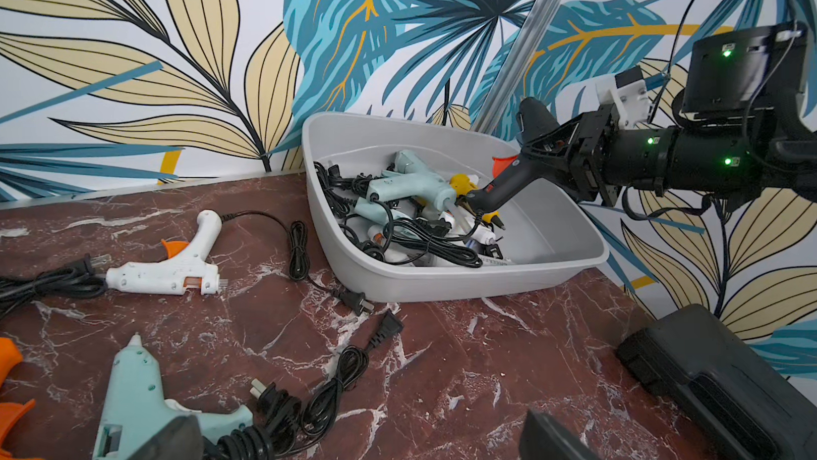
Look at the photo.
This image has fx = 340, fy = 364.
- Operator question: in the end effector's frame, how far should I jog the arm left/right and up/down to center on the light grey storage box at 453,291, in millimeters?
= 121 to the right; 172 down
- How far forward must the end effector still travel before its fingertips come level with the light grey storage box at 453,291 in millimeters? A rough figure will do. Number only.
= 301
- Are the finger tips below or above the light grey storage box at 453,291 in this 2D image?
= below
